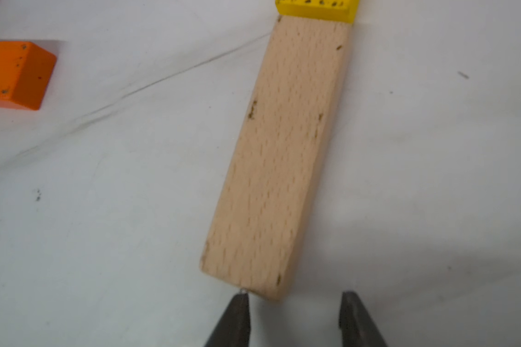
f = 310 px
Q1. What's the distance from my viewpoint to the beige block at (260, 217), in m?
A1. 0.097

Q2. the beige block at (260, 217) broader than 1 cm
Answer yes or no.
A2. Yes.

